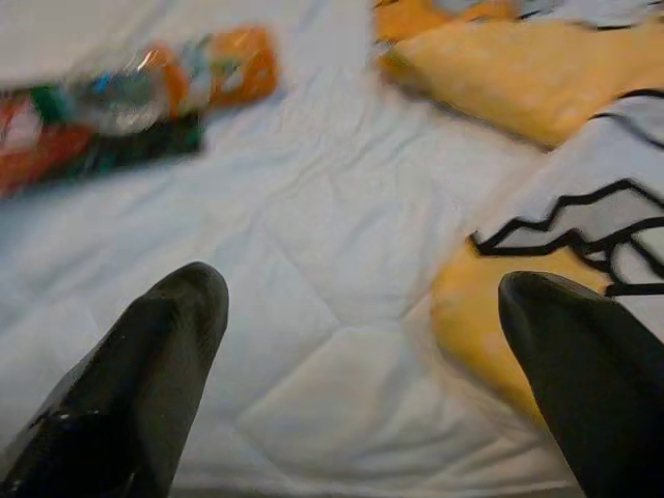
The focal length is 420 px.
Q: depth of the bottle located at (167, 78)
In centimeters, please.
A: 32.1
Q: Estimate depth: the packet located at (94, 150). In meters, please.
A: 0.320
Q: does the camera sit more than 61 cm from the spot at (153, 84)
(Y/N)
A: N.
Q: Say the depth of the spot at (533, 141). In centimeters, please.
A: 30.1
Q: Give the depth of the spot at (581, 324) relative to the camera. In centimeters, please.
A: 7.3
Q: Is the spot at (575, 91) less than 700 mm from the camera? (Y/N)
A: Y.
